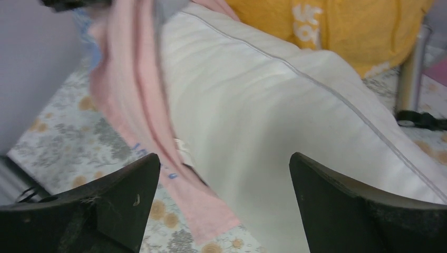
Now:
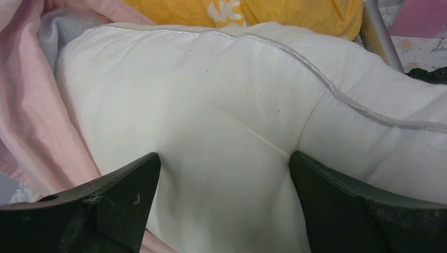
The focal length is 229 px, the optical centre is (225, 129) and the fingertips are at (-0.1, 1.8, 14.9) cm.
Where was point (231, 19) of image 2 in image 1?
[308, 22]
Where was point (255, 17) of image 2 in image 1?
[327, 27]
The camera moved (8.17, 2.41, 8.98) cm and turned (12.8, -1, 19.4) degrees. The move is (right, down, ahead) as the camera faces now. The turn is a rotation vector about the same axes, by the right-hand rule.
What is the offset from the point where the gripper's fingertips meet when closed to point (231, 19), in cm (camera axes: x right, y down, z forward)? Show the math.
In image 1: (308, 22)
Lens distortion: small
Without the rotation = (308, 22) rotated by (-12.8, 1, -19.4) degrees = (276, 58)
Disparity in x = 276 − 231 = 45 px
Pixels from centre = 276 − 225 = 51 px
Depth = (focal length × move right − pixels from centre × move ahead) ÷ disparity = (229 × 8.17 − 51 × 8.98) ÷ 45 = (1870.93 − 457.98) ÷ 45 = 1412.95 ÷ 45 = 31.4 cm
Right of the camera = (x − centre x) × depth ÷ focal length = (231 − 225) × 31.4 ÷ 229 = 0.8 cm
Down from the camera = (y − centre y) × depth ÷ focal length = (19 − 129) × 31.4 ÷ 229 = -15.1 cm
Offset = (right, down, depth) − fingertips = (0.8, -15.1, 31.4) − (-0.1, 1.8, 14.9) = (0.9, -16.9, 16.5) cm
Between the fingers? no
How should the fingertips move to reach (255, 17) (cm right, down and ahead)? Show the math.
In image 1: (327, 27)
Lens distortion: small
Without the rotation = (327, 27) rotated by (-12.8, 1, -19.4) degrees = (295, 57)
Disparity in x = 295 − 255 = 40 px
Pixels from centre = 295 − 225 = 70 px
Depth = (focal length × move right − pixels from centre × move ahead) ÷ disparity = (229 × 8.17 − 70 × 8.98) ÷ 40 = (1870.93 − 628.6) ÷ 40 = 1242.33 ÷ 40 = 31.1 cm
Right of the camera = (x − centre x) × depth ÷ focal length = (255 − 225) × 31.1 ÷ 229 = 4.1 cm
Down from the camera = (y − centre y) × depth ÷ focal length = (17 − 129) × 31.1 ÷ 229 = -15.2 cm
Offset = (right, down, depth) − fingertips = (4.1, -15.2, 31.1) − (-0.1, 1.8, 14.9) = (4.2, -17.0, 16.2) cm
Between the fingers? no
